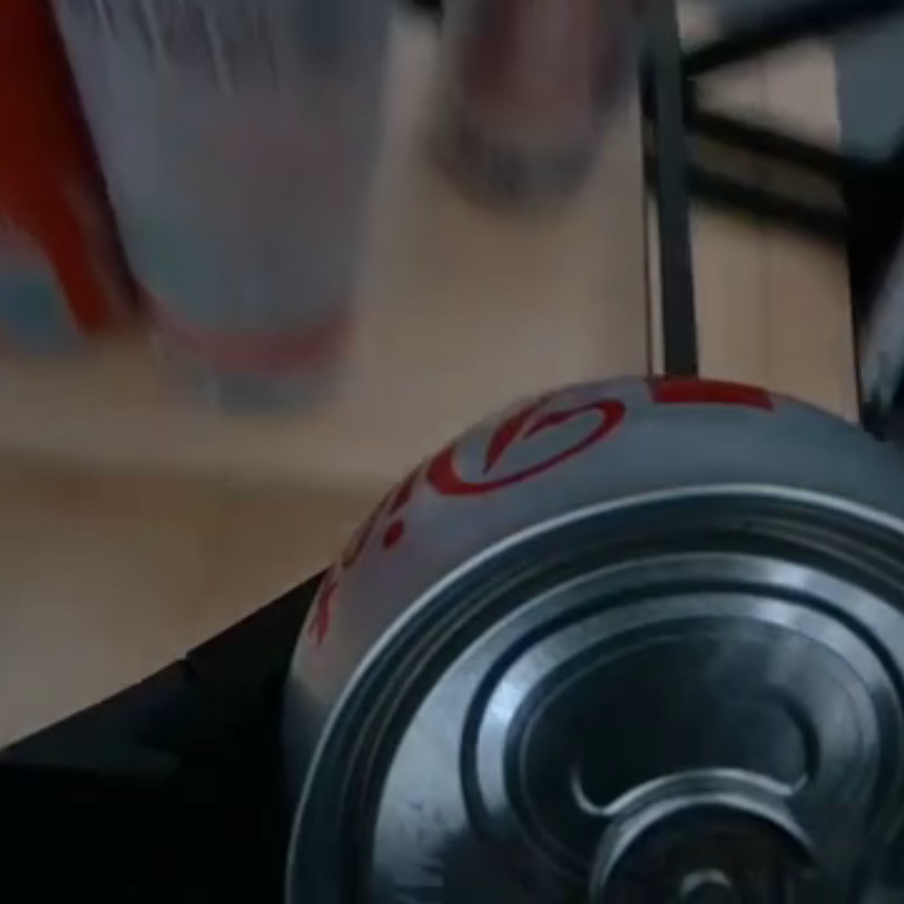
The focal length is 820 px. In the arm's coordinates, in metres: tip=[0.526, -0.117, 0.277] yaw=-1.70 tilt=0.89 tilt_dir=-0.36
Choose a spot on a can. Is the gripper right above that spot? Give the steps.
Can: at (706, 656)
Where the gripper would land: (623, 601)
Offset right in the image: about -0.008 m (measured parallel to the ground, though from here the point appears right of the landing spot)
Offset up in the image: about -0.018 m
Image right, in the arm's axes = (cos(yaw), sin(yaw)) = (cos(-1.70), sin(-1.70)) = (-0.129, -0.992)
Image up, in the arm's axes = (-sin(yaw), cos(yaw)) = (0.992, -0.129)
Move = offset right * image right + offset up * image up = -0.008 * (-0.129, -0.992) + (-0.018) * (0.992, -0.129) = (-0.017, 0.010) m
New position = tip + move = (0.526, -0.117) + (-0.017, 0.010) = (0.509, -0.107) m
Length of the move = sqrt((-0.017)^2 + 0.010^2) = 0.01972 m
Lined up (within 0.02 m)? 0.01972 < 0.02, so yes
